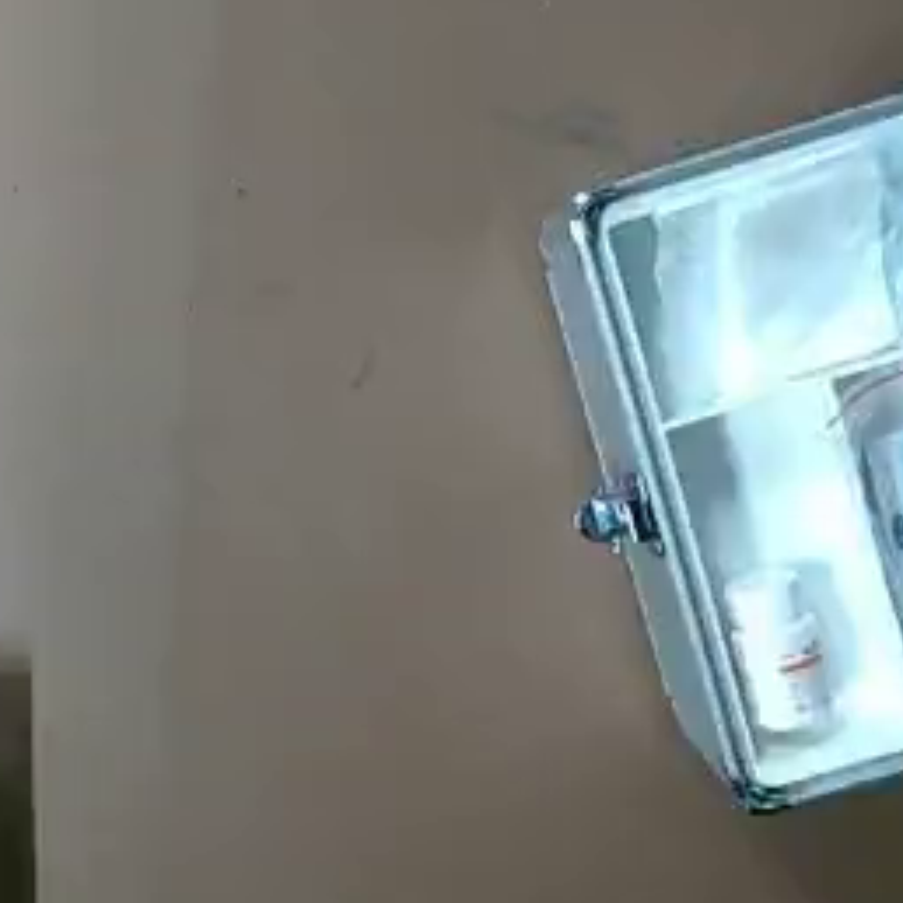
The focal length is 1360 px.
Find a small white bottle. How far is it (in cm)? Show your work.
Position in the image: (771, 621)
Endpoints: (760, 570), (800, 733)
Size in pixels = √((800 - 760)² + (733 - 570)²) = 168 px
True size ≈ 6.4 cm
Depth = focal length × true size / size in pixels = 1360 × 6.4 / 168 = 51.8 cm
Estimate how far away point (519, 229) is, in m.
0.62
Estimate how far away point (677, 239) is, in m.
0.51
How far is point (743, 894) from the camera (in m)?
0.64
